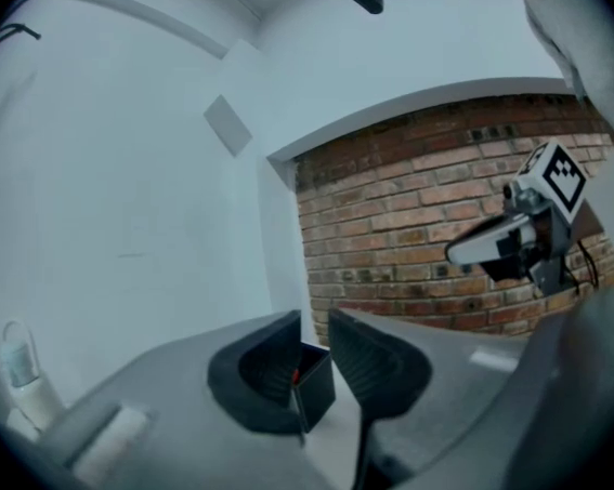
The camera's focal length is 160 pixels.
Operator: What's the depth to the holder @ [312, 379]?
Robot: The camera is 7.5 inches from the holder @ [312, 379].
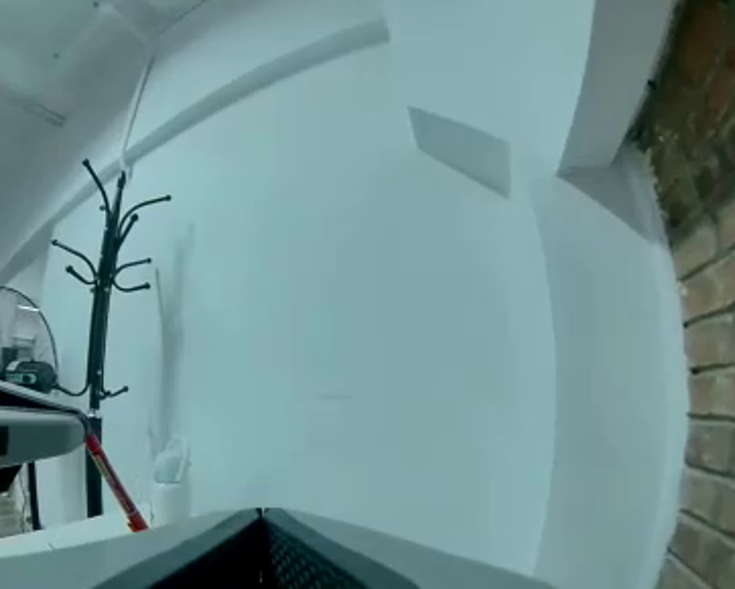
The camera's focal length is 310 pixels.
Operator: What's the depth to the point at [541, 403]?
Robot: The camera is 19.4 inches from the point at [541, 403].
